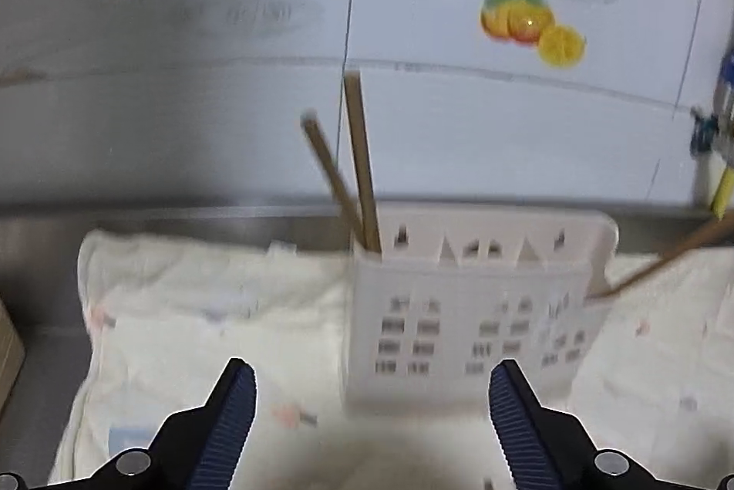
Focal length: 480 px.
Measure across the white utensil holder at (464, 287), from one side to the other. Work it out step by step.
Real size: about 14.1 cm
Edges: (476, 401), (487, 206)
Size in the image = sqrt((487 - 476)^2 + (401 - 206)^2) = 195 px
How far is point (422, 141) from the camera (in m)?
0.373
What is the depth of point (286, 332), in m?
0.378
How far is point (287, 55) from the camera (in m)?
0.317
